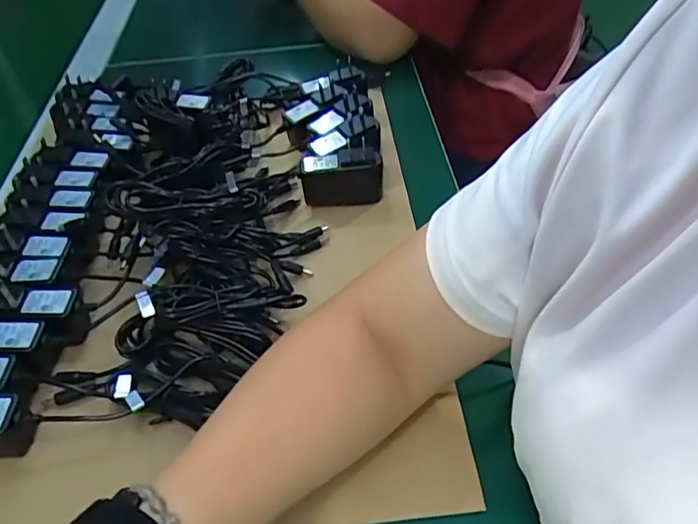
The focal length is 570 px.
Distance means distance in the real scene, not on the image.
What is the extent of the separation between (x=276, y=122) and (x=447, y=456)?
0.417m

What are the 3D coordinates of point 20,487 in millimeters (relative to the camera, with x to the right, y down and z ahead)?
(-205, 140, 353)

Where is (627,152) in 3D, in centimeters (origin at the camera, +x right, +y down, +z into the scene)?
(9.9, -3.9, 20.2)

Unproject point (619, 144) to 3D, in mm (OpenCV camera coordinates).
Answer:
(97, -42, 204)

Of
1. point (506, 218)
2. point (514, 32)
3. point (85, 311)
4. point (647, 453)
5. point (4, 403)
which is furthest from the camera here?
point (514, 32)

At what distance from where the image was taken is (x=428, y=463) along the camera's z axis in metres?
0.359

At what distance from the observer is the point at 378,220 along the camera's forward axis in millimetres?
510

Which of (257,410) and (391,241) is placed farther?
(391,241)

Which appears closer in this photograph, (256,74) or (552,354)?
(552,354)

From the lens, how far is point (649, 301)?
19.9cm

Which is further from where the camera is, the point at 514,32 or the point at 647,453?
the point at 514,32

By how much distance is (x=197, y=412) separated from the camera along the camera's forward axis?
14.21 inches

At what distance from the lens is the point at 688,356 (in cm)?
19.1

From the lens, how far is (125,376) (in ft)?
1.266

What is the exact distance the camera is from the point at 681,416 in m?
0.195

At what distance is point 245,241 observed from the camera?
1.459 feet

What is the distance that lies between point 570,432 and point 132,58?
0.729 meters

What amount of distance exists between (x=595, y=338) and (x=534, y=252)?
1.72 inches

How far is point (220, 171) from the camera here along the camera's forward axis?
1.672 feet

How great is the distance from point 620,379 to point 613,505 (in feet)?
0.162

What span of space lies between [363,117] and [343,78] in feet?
0.324

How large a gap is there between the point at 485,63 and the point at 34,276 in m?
0.626

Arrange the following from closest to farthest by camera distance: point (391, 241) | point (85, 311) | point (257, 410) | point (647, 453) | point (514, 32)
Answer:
point (647, 453), point (257, 410), point (85, 311), point (391, 241), point (514, 32)
